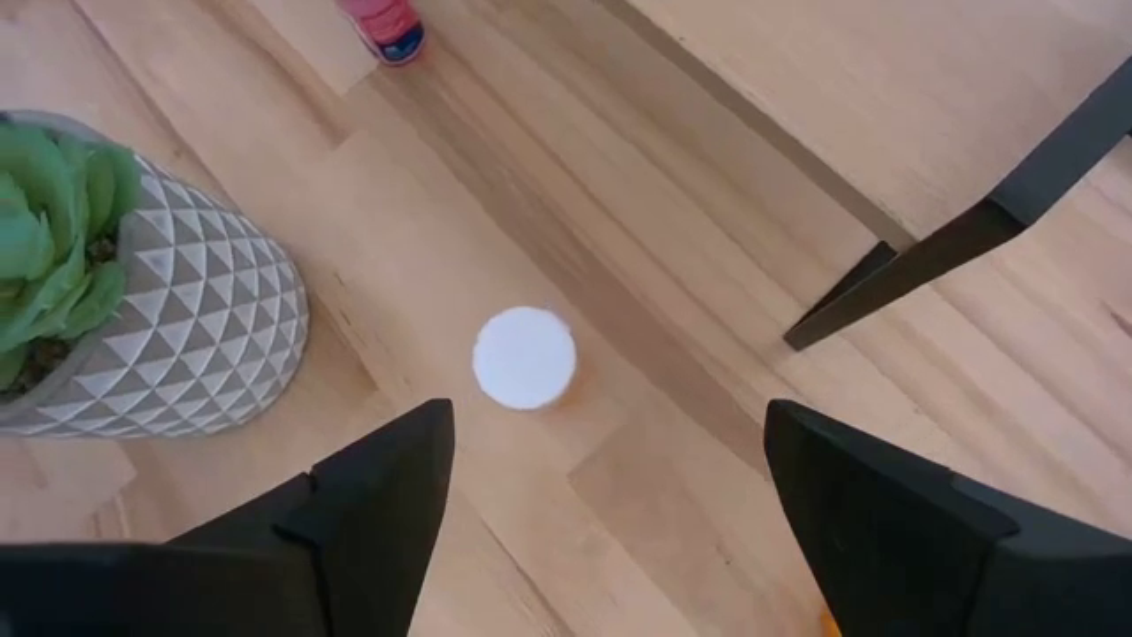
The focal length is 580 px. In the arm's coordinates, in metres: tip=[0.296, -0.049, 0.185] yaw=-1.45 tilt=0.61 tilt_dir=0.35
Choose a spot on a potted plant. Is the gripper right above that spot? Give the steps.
Potted plant: at (154, 298)
Where the gripper would land: (640, 446)
Gap right in the image ≈ -0.184 m
Gap up in the image ≈ 0.053 m
Image right, in the arm's axes = (cos(yaw), sin(yaw)) = (cos(-1.45), sin(-1.45)) = (0.121, -0.993)
Image up, in the arm's axes = (-sin(yaw), cos(yaw)) = (0.993, 0.121)
Move = gap right * image right + gap up * image up = -0.184 * (0.121, -0.993) + 0.053 * (0.993, 0.121) = (0.030, 0.189) m
Target = tip + move = (0.296, -0.049) + (0.030, 0.189) = (0.326, 0.140) m
Length of the move = sqrt(0.030^2 + 0.189^2) = 0.191 m
Lined up (within 0.02 m)? 0.191 >= 0.02, so no
